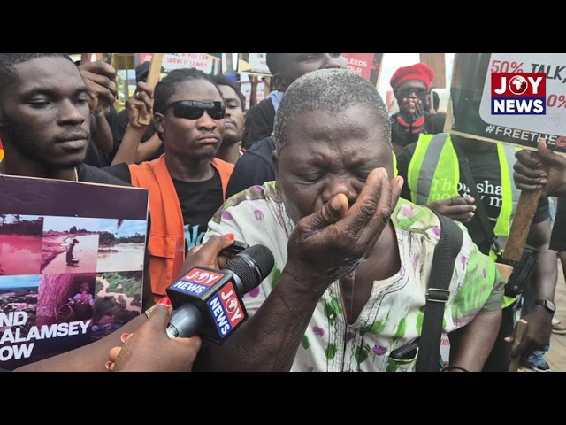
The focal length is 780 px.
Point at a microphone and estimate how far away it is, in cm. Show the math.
Position in the image: (217, 296)
Opposite edges: (169, 335), (271, 251)
Size in the image = √((271 − 169)² + (335 − 251)²) = 132 px
True size ≈ 17.5 cm
Distance from the camera = focal length × true size / size in the image = 780 × 17.5 / 132 = 103.4 cm
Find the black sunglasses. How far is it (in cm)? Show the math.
Position in the image: (197, 109)
Opposite edges: (165, 108), (225, 110)
Size in the image = √((225 − 165)² + (110 − 108)²) = 60 px
True size ≈ 14.6 cm
Distance from the camera = focal length × true size / size in the image = 780 × 14.6 / 60 = 189.8 cm
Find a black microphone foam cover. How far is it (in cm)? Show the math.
Position in the image: (252, 266)
Opposite edges: (240, 278), (269, 250)
Size in the image = √((269 − 240)² + (278 − 250)²) = 40 px
True size ≈ 5.8 cm
Distance from the camera = focal length × true size / size in the image = 780 × 5.8 / 40 = 113.1 cm
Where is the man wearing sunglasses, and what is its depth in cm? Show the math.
Position in the image: (179, 166)
Opposite edges: (164, 295), (184, 70)
Size in the image = √((184 − 164)² + (295 − 70)²) = 226 px
True size ≈ 54.1 cm
Distance from the camera = focal length × true size / size in the image = 780 × 54.1 / 226 = 186.7 cm
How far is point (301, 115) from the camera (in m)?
1.259
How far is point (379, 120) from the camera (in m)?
1.267
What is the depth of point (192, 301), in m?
1.034
